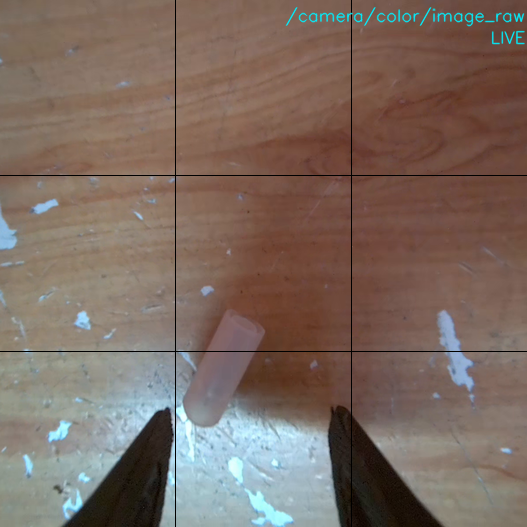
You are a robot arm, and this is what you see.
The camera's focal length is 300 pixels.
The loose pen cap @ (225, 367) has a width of 1.6cm.
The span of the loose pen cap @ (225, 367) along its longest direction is 4.3cm.
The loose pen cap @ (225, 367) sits 10.7cm from the camera.
